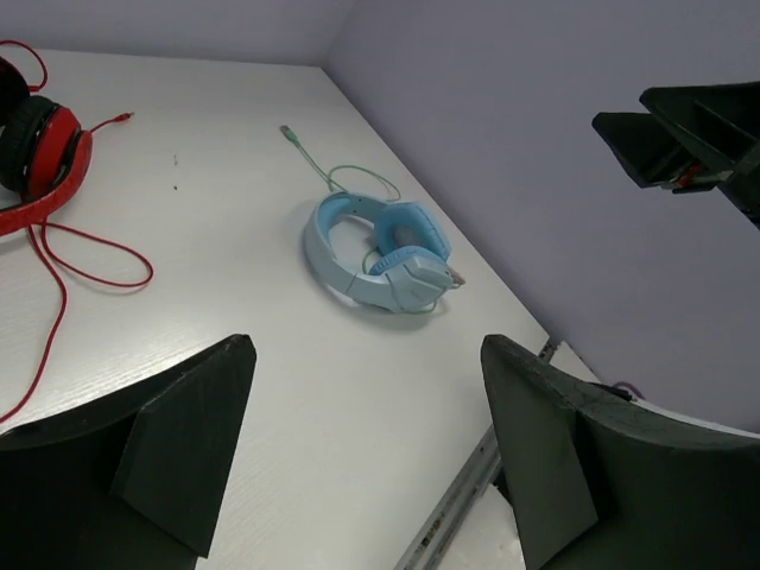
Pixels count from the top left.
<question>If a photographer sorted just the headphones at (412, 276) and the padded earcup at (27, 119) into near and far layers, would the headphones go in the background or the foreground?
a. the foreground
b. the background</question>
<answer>b.</answer>
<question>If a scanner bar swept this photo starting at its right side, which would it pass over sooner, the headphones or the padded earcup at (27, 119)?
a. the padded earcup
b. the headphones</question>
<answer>b.</answer>
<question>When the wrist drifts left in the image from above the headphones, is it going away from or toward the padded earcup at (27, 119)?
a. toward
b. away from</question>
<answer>a.</answer>
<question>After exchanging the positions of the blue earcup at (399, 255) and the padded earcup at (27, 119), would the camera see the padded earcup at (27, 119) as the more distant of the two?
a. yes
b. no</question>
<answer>a.</answer>
